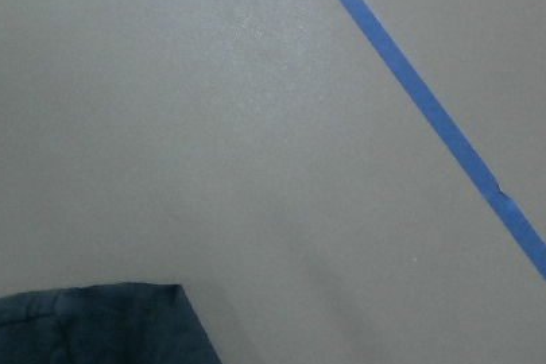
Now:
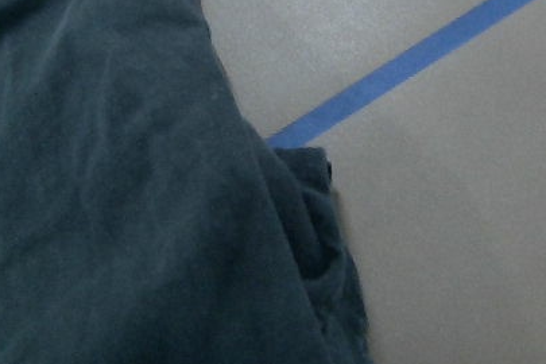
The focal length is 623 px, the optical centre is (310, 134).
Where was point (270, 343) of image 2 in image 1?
out of view
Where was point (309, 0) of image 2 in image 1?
out of view
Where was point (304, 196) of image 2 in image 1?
out of view
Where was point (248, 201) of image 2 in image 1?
out of view
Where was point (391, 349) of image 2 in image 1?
out of view
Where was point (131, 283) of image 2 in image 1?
out of view
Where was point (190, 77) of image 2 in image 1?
out of view
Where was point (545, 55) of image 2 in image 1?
out of view
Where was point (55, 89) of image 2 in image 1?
out of view
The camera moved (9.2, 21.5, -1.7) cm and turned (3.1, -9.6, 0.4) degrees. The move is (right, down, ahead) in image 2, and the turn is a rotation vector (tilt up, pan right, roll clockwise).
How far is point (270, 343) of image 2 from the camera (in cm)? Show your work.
Match in image 1: out of view, so can't triangulate
Depth by eye ~ 17.0 cm
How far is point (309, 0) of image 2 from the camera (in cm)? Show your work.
Match in image 1: out of view, so can't triangulate
Depth by eye ~ 24.8 cm
